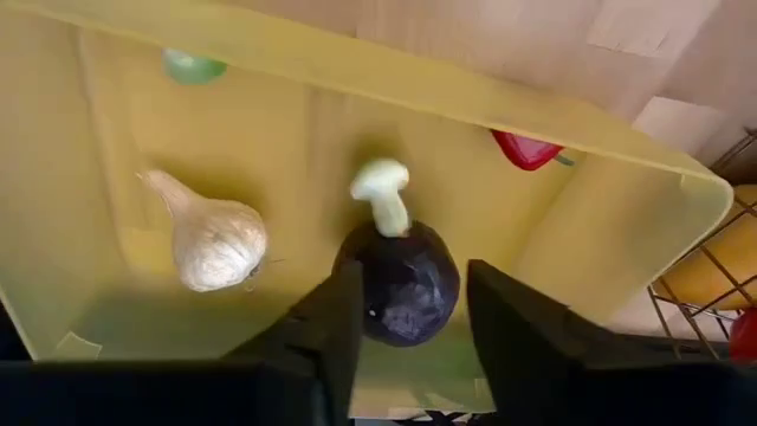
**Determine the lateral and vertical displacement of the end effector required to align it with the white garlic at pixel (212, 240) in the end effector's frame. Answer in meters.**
left: 0.09; down: 0.02

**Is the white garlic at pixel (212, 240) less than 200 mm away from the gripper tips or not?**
Yes

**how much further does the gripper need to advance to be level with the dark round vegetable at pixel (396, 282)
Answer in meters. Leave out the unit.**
0.08

